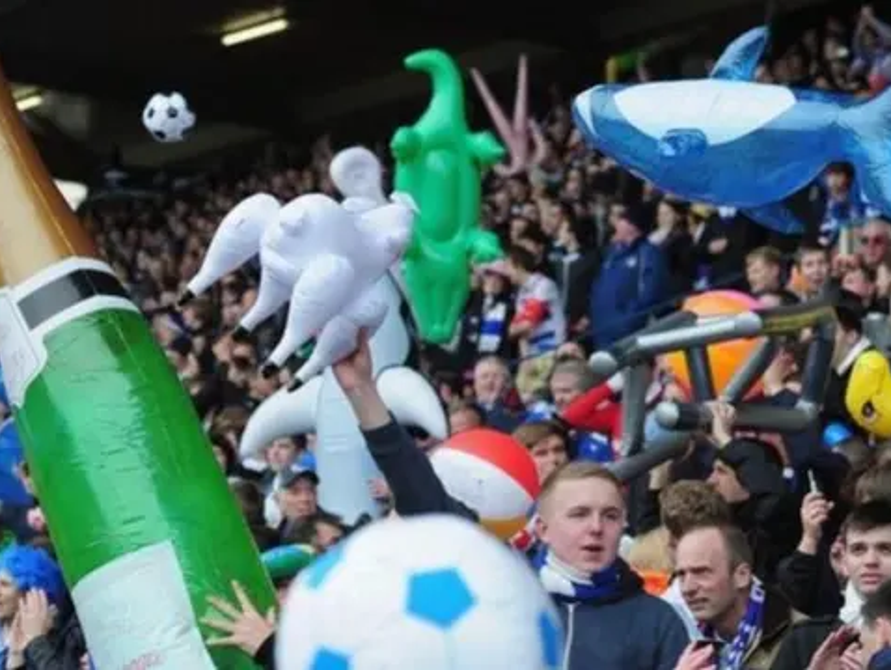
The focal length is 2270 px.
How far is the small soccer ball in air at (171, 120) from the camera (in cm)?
1058.6
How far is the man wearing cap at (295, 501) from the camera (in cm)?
811.7
